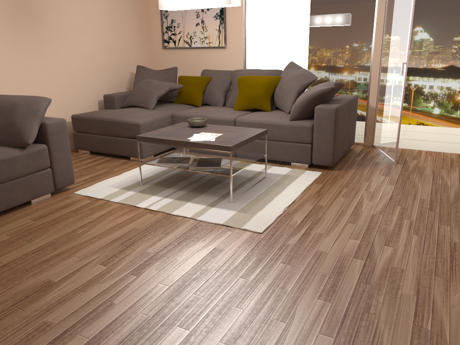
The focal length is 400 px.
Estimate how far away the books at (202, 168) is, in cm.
411.5
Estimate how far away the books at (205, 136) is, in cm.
400.8
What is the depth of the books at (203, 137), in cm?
400.0
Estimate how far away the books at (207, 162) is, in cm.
410.8
